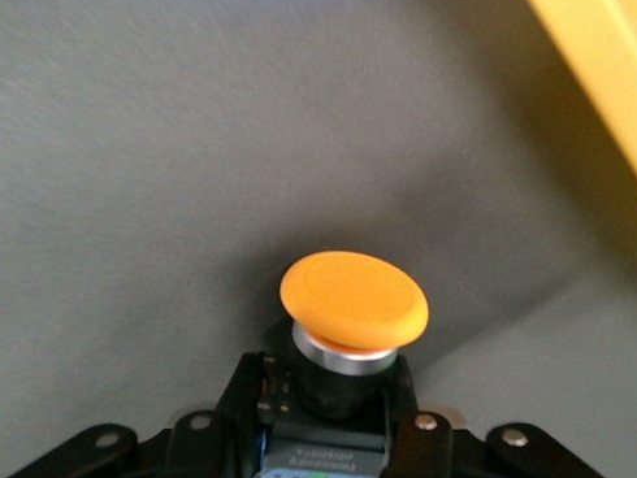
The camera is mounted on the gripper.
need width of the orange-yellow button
~1.6 in.
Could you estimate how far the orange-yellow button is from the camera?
~5.3 in.
